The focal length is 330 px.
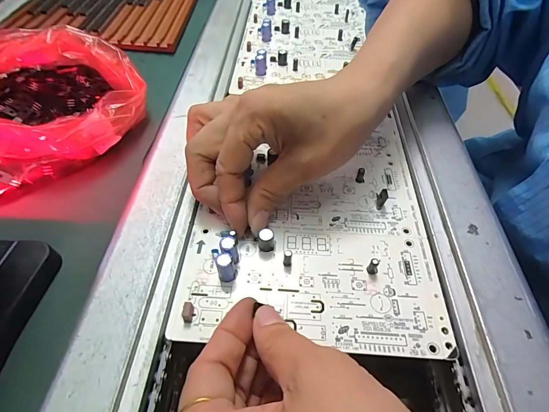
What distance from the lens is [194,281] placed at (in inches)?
7.88

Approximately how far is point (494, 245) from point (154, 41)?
1.215 feet

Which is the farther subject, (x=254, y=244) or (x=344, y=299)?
(x=254, y=244)

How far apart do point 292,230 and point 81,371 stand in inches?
5.48

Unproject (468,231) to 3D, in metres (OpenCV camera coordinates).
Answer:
(0.126, 0.017, 0.215)

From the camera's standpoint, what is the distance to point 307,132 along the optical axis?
0.624 ft

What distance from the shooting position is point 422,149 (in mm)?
267

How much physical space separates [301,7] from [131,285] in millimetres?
433

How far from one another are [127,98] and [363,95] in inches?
7.31

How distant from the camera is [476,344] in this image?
0.579ft

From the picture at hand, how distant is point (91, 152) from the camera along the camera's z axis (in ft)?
0.799

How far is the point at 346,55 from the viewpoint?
37.7 cm

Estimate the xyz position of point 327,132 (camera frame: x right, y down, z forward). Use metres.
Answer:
(0.031, -0.043, 0.192)

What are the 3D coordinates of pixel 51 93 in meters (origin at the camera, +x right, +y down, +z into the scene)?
(-0.193, -0.097, 0.286)

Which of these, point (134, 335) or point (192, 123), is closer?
point (134, 335)

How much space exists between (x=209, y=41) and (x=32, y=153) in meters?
0.227

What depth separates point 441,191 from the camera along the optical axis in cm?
23.9

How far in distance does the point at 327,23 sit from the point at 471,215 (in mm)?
326

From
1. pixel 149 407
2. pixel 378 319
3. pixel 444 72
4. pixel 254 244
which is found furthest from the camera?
pixel 444 72

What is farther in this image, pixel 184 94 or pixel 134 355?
pixel 184 94

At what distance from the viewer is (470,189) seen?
0.239 metres

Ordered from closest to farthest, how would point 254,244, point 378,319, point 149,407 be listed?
point 149,407
point 378,319
point 254,244

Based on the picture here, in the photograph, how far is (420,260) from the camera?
21.2 cm
